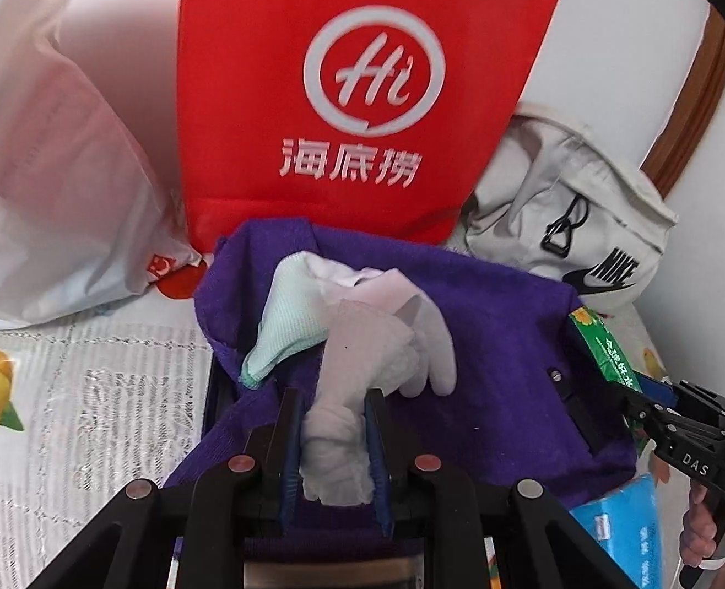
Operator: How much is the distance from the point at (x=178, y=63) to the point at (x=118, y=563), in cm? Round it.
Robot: 21 centimetres.
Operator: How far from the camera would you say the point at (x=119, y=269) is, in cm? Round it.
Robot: 18 centimetres.
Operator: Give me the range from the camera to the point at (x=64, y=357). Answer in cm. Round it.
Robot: 16 centimetres.
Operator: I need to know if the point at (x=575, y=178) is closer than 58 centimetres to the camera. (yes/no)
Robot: Yes.
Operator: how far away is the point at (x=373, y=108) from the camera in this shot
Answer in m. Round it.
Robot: 0.19 metres.
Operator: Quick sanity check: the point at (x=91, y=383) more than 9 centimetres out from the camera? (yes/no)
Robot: Yes.
